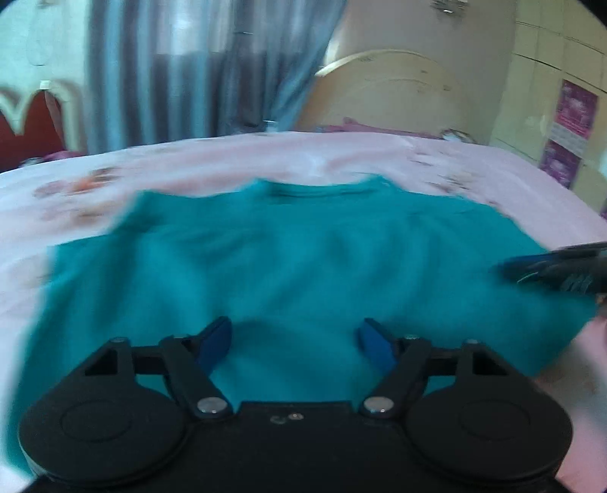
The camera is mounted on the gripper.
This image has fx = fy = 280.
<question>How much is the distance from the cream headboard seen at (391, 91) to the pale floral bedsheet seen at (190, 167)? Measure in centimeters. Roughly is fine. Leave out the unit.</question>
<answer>174</answer>
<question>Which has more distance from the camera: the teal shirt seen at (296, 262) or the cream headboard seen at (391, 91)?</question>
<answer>cream headboard</answer>
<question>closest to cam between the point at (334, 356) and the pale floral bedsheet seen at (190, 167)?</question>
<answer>point at (334, 356)</answer>
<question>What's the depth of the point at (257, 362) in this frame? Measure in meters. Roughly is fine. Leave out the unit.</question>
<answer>0.14</answer>
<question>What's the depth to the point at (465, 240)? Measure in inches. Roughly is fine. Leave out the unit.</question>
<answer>11</answer>
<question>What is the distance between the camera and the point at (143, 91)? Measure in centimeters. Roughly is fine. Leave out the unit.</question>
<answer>108</answer>
